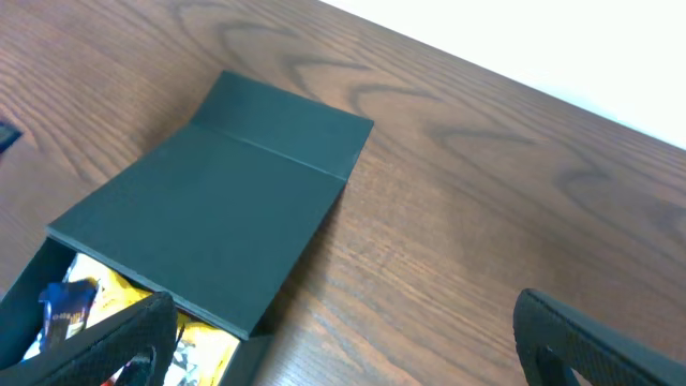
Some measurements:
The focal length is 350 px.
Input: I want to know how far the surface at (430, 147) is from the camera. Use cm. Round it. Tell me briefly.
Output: Roughly 38 centimeters from the viewpoint.
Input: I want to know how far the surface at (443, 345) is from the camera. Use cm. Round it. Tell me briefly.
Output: Roughly 31 centimeters from the viewpoint.
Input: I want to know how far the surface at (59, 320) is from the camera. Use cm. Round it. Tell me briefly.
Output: Roughly 27 centimeters from the viewpoint.
